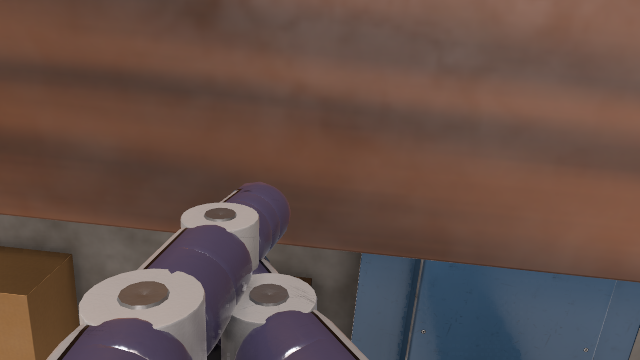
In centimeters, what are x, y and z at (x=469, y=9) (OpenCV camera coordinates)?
(7.1, -8.1, 24.6)

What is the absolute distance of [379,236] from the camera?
0.290 m

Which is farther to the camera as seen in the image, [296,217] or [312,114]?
[296,217]

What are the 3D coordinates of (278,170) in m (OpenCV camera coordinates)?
(-0.023, -0.005, 0.281)

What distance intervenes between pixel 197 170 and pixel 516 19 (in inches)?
7.07

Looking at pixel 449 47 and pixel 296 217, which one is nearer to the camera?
pixel 449 47

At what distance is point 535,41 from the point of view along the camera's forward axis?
0.248 m

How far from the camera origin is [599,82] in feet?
0.829

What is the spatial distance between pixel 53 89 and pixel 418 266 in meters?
0.723

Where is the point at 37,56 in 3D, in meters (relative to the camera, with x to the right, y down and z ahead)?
(-0.147, -0.064, 0.269)

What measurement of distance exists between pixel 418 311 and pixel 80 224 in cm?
79.3

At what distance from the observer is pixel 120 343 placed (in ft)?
0.212

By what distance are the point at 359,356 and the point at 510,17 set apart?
211mm

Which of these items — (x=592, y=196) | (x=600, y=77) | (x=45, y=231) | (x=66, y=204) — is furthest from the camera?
(x=45, y=231)

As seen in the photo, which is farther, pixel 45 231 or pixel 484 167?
pixel 45 231

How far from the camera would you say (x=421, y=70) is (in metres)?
0.257

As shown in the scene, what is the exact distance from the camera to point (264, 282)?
10.4 cm

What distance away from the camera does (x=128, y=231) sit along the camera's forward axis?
119.3 centimetres

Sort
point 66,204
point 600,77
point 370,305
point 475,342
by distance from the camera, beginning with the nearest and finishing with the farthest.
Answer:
point 600,77 → point 66,204 → point 475,342 → point 370,305

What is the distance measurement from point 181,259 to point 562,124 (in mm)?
230

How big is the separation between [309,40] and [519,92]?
10.7 cm

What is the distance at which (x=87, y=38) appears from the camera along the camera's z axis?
264 millimetres

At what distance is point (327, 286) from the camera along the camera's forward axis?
3.947 ft
